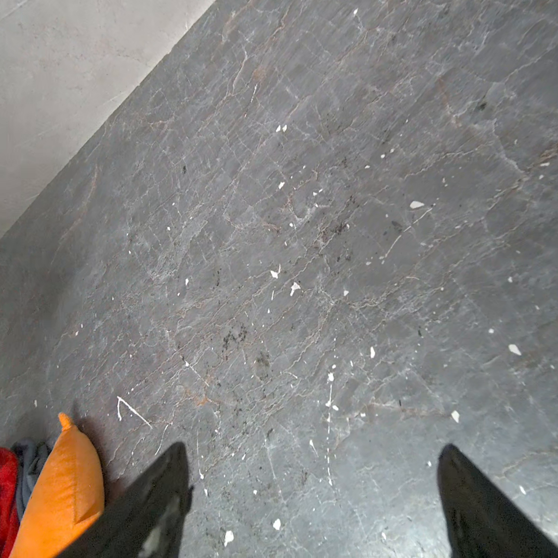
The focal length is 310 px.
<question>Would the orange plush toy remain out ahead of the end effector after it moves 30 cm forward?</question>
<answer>No.</answer>
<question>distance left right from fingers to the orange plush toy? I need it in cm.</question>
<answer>23 cm to the left.</answer>
